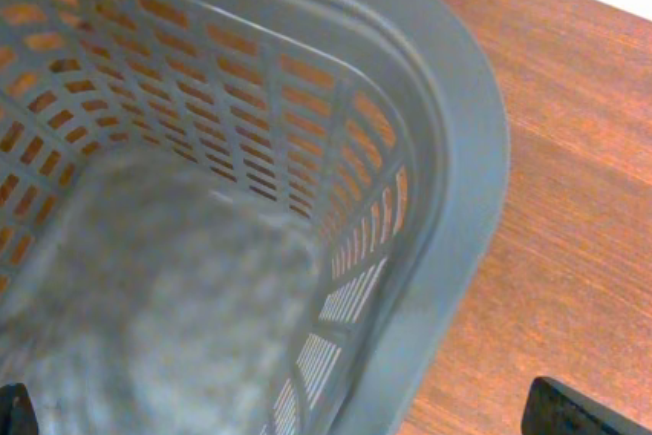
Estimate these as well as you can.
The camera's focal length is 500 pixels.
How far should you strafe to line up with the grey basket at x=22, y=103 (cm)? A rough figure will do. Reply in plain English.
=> Compared with the fingertips, the grey basket at x=22, y=103 sits off to the side by 18 cm left.
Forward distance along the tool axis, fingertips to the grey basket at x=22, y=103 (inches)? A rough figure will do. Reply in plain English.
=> The forward offset of the grey basket at x=22, y=103 from the gripper's fingertips along the gripper's axis is 10 in.
